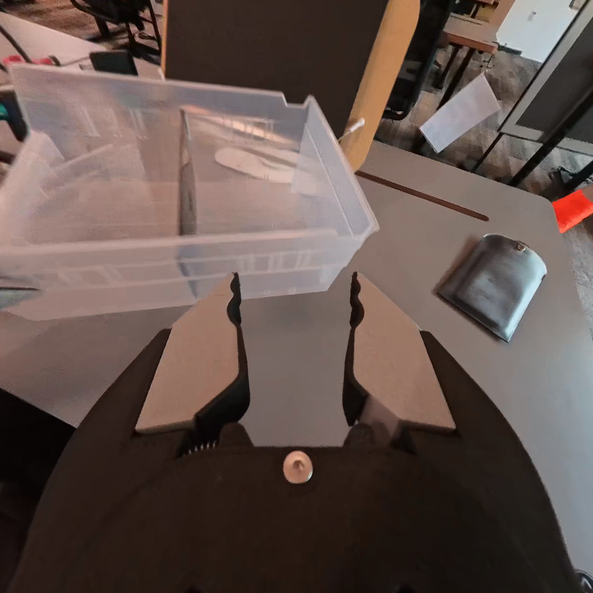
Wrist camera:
The spot at (228, 12) lies at roughly 0.333 metres from the camera.
Checking the spot at (356, 260) against the spot at (105, 125), the one with less depth is the spot at (105, 125).
From the lens, the spot at (410, 392) is about 0.069 metres away.
